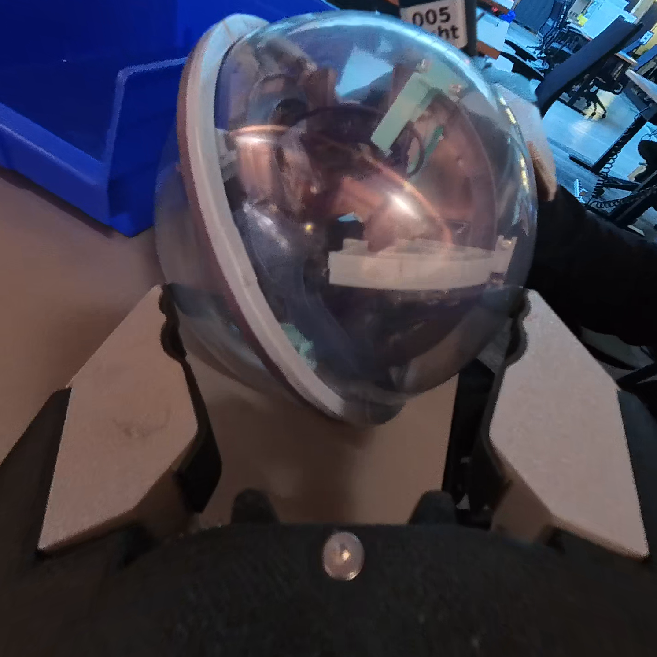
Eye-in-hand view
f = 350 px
Which is further into the scene, the maze ball seen at (349, 205) or the tan table seen at (15, 297)? Tell me briefly. The tan table, it's more distant.
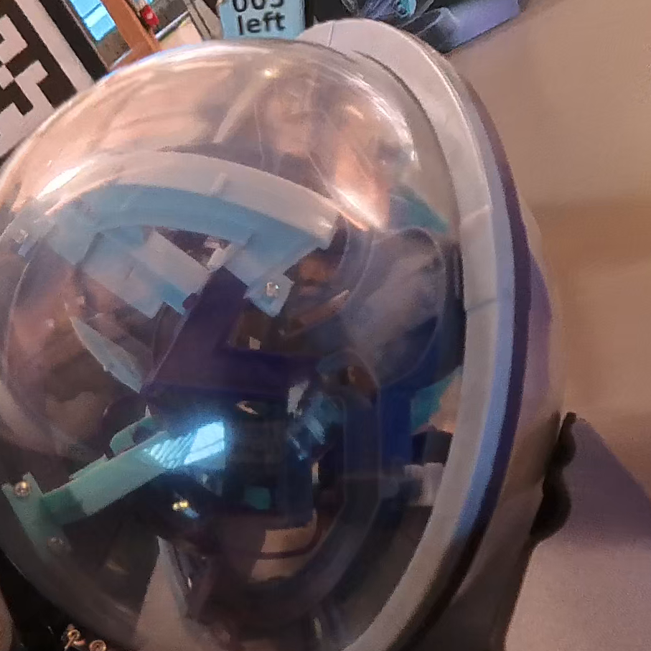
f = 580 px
Which is further into the scene, pixel (90, 217) or pixel (67, 31)? Tell me briefly. Pixel (67, 31), it's more distant.
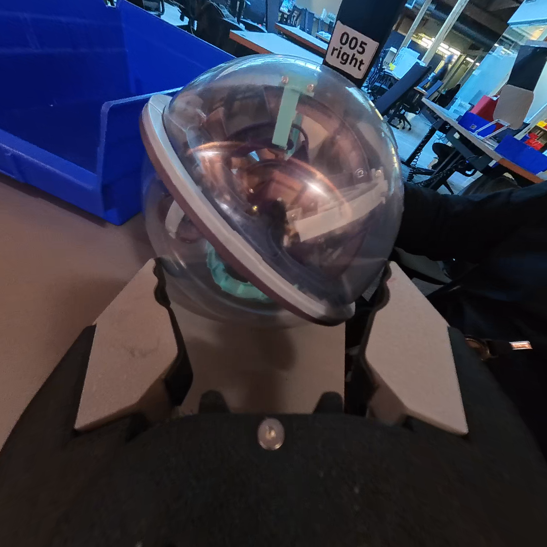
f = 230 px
Which is further into the scene, pixel (212, 28) or the maze ball seen at (275, 189)? Tell me briefly. Pixel (212, 28), it's more distant.
